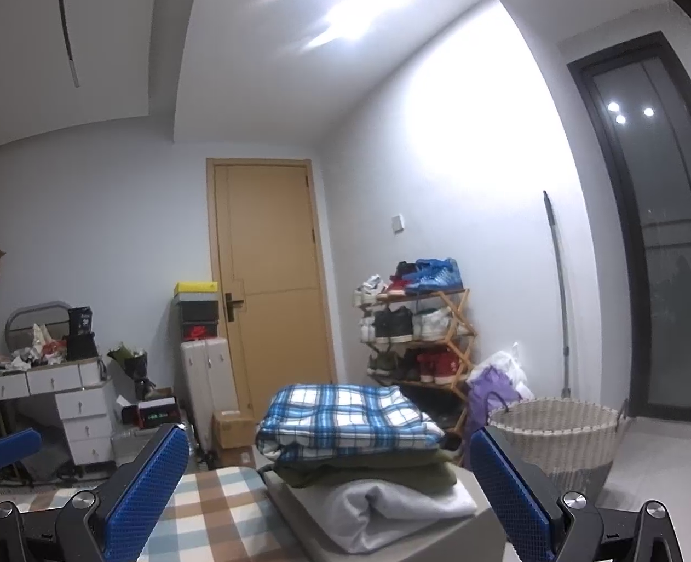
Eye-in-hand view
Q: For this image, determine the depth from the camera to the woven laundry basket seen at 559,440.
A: 0.65 meters
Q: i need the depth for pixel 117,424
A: 1.36 meters
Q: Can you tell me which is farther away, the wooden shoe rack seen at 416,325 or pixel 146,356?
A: Pixel 146,356
